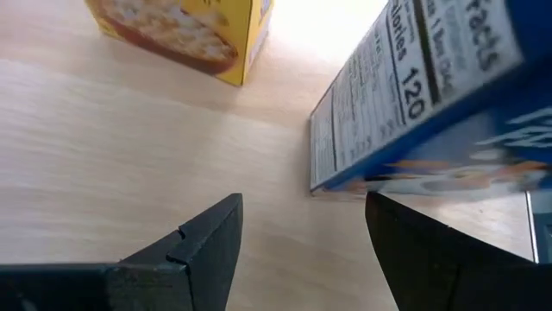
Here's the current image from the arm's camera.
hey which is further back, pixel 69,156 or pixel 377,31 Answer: pixel 69,156
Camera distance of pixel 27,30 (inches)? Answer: 5.0
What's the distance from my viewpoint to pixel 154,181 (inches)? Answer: 4.7
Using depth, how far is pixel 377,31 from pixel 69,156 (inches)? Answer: 5.0
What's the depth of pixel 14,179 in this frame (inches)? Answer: 4.3
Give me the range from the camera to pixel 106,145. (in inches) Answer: 4.7
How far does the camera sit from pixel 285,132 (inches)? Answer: 5.4
